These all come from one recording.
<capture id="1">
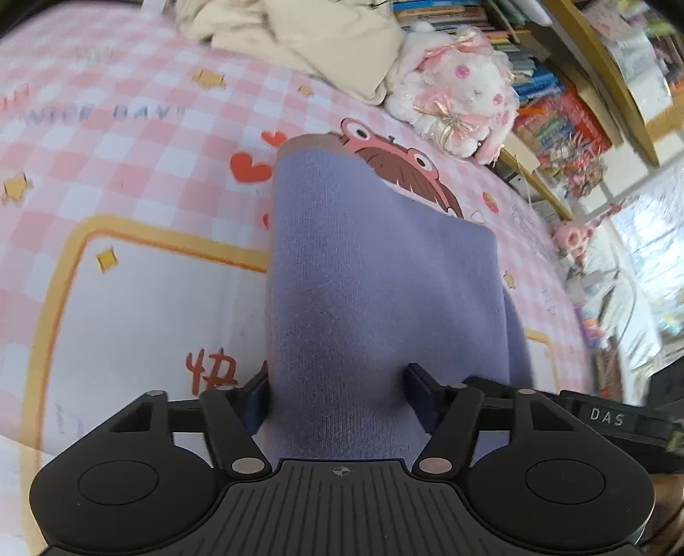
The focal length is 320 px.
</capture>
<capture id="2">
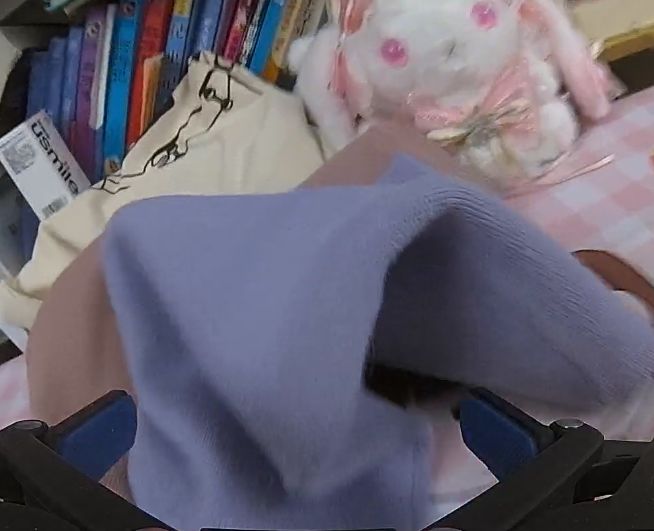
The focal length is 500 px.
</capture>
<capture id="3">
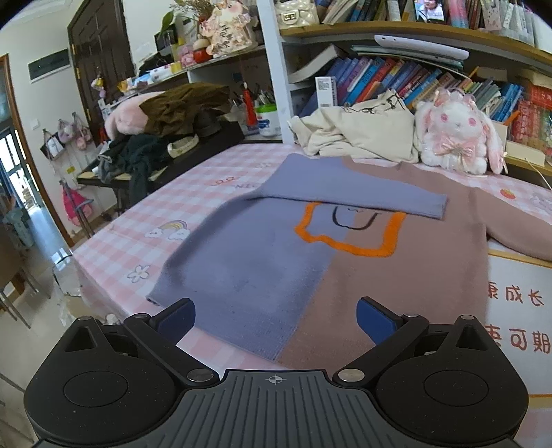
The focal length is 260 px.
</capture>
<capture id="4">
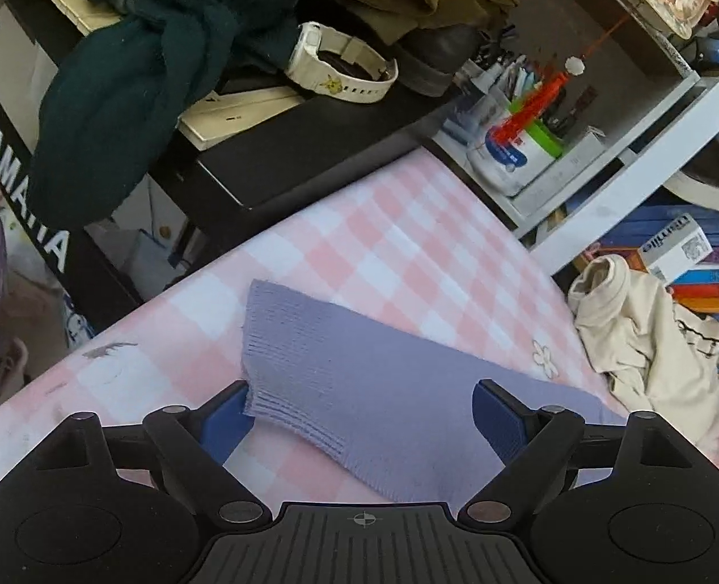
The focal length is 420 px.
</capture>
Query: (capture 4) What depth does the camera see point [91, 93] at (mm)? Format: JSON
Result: {"value_mm": 185}
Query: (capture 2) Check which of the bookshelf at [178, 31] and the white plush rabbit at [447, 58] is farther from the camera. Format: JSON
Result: {"value": "bookshelf"}
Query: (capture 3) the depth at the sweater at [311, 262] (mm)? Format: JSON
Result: {"value_mm": 281}
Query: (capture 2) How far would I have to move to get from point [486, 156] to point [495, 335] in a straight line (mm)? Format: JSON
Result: {"value_mm": 174}
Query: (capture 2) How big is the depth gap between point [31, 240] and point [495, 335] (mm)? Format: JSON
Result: {"value_mm": 291}
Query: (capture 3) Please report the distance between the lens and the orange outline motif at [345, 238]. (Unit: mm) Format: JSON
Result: {"value_mm": 306}
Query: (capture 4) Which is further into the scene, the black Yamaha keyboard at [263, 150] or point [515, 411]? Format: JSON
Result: {"value": "black Yamaha keyboard at [263, 150]"}
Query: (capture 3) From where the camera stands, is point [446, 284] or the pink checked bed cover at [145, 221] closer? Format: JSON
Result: {"value": "point [446, 284]"}
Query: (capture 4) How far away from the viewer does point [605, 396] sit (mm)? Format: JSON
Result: {"value_mm": 372}
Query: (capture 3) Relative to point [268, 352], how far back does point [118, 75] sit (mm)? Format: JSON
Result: {"value_mm": 1071}
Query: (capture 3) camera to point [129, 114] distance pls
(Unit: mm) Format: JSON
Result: {"value_mm": 651}
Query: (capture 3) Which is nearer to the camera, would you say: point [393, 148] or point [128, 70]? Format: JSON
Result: {"value": "point [393, 148]"}
